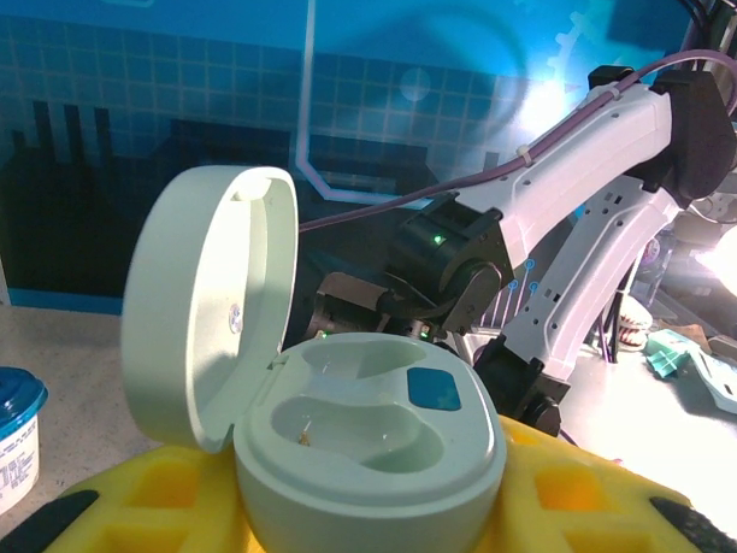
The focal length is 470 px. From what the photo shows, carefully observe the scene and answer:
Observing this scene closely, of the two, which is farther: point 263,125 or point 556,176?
point 263,125

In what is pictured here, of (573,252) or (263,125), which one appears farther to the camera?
(263,125)

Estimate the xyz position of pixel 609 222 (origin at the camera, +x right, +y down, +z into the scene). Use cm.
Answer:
(21.8, -4.9, 42.3)

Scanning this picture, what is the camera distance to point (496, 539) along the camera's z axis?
0.208 ft

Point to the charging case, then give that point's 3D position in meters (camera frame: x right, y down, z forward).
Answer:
(369, 447), at (0.000, 0.024, 0.067)

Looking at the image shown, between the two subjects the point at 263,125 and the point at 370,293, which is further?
the point at 263,125

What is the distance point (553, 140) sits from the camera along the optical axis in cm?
36.0

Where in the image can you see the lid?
(208, 304)

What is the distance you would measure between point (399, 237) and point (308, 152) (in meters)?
0.383

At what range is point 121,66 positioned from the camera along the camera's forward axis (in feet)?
2.087

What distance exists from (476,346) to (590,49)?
46.2 cm

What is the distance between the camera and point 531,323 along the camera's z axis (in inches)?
17.72

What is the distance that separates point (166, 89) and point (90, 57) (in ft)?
0.349

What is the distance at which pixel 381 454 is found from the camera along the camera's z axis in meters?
0.065

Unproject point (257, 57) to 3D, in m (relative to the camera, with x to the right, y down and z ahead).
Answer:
(-0.153, -0.301, 0.635)

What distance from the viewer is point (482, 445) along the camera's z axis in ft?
0.215

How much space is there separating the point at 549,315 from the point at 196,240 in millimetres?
430

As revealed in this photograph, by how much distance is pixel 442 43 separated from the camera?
63.5 centimetres

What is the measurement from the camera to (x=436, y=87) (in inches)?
25.92
